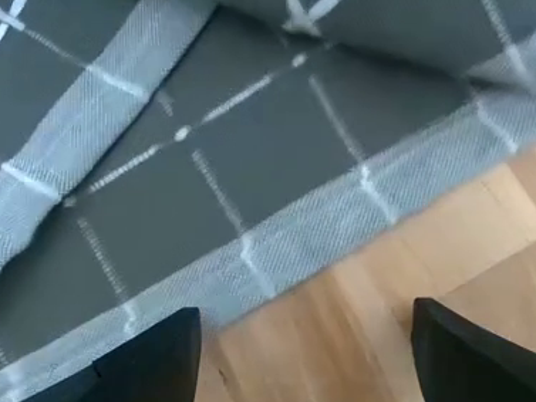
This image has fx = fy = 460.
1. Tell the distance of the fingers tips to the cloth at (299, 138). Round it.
About 5 cm.
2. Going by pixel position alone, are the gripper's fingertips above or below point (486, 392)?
Above.
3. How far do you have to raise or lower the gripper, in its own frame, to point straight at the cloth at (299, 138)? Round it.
Up 4 cm.
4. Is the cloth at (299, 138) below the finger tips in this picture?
No.
